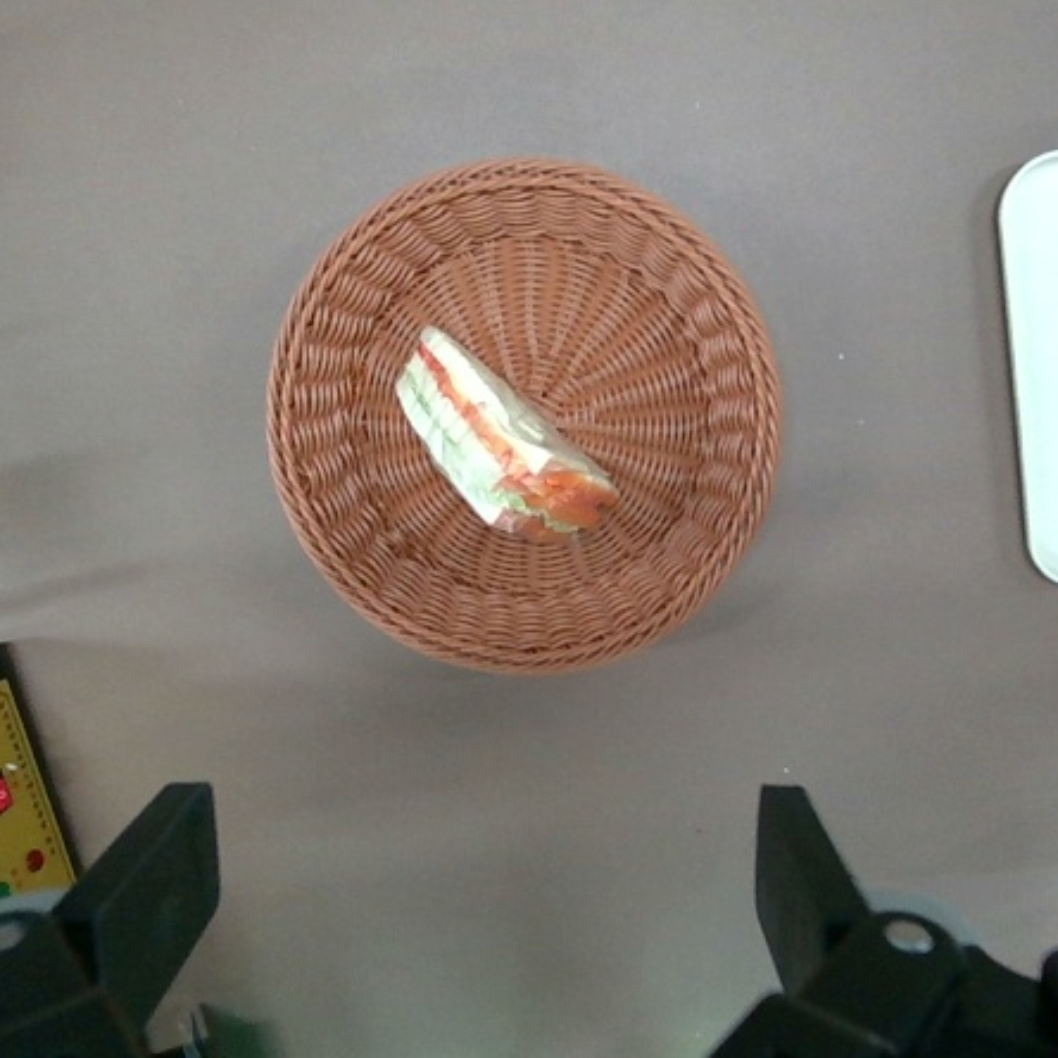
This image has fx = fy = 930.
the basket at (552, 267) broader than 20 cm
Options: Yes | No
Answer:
Yes
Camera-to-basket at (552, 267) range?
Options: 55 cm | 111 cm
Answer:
55 cm
